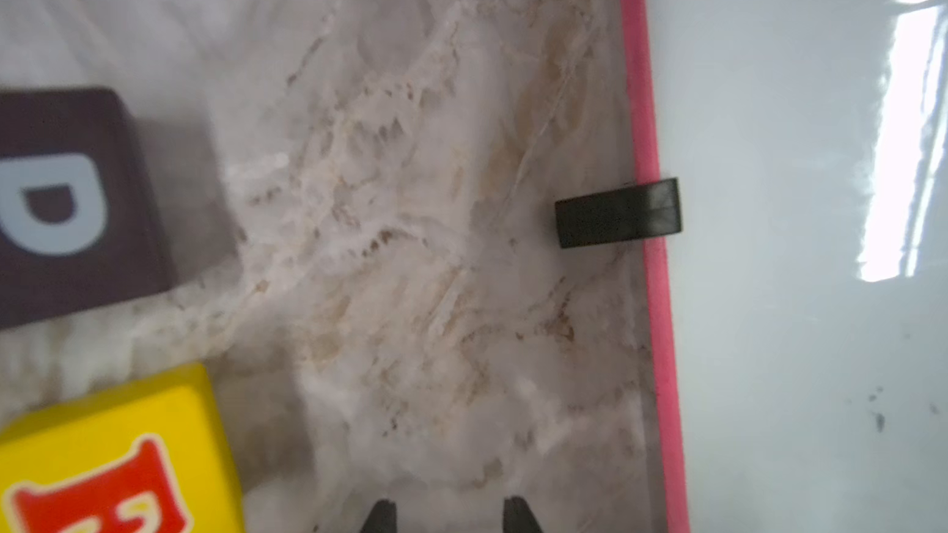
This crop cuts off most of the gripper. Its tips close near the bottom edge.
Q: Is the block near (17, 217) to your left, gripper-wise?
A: Yes
